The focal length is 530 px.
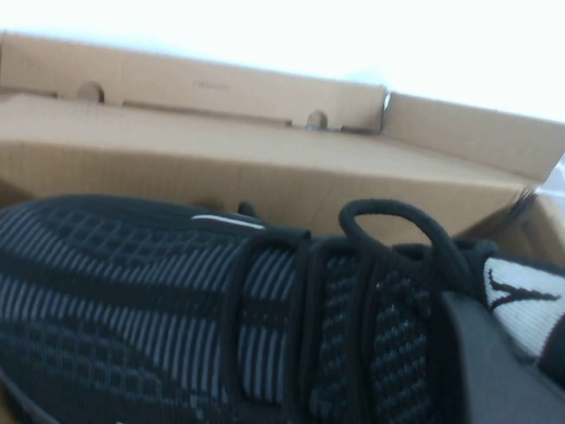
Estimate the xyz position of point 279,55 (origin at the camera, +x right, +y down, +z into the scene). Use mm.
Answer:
(0, -146, 477)

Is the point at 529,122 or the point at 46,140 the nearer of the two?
the point at 46,140

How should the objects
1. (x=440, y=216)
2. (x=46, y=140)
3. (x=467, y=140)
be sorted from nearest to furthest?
(x=46, y=140) < (x=440, y=216) < (x=467, y=140)

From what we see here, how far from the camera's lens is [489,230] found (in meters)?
0.33

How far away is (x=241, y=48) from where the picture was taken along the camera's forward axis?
463 millimetres

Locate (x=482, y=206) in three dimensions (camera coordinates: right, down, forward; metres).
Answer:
(0.121, -0.008, 0.320)

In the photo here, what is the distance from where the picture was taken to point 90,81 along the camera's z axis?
1.471ft

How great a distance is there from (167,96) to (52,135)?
0.21 metres

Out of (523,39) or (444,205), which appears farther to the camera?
(523,39)

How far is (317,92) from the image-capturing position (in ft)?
1.58

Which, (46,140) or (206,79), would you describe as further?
(206,79)

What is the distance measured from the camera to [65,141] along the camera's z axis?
0.26m

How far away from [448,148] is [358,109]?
10.7 centimetres

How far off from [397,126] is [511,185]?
17.8cm

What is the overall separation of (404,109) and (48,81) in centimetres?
30.2

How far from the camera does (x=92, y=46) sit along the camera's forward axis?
43.9cm

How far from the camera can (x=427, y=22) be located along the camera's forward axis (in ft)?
1.52

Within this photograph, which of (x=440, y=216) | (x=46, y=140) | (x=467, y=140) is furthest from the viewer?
(x=467, y=140)

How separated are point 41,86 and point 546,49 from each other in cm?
44.5

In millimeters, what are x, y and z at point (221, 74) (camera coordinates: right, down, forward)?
(-50, -125, 462)

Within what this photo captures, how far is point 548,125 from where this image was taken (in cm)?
34.7

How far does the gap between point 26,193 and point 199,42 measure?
0.779 ft

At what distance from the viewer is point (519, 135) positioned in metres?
0.36
